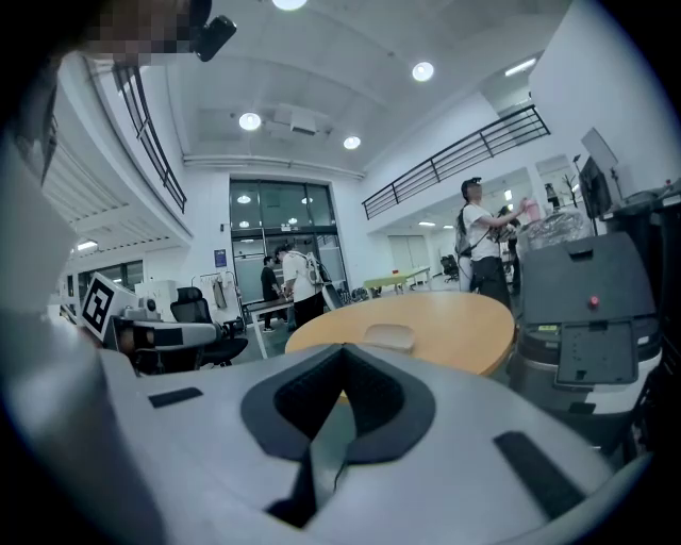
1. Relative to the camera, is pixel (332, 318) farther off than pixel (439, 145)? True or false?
false
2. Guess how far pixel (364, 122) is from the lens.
~13.1 feet
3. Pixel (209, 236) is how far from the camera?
~11.7 feet
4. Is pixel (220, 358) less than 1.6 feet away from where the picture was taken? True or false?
false
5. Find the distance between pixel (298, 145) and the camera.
~15.1 feet
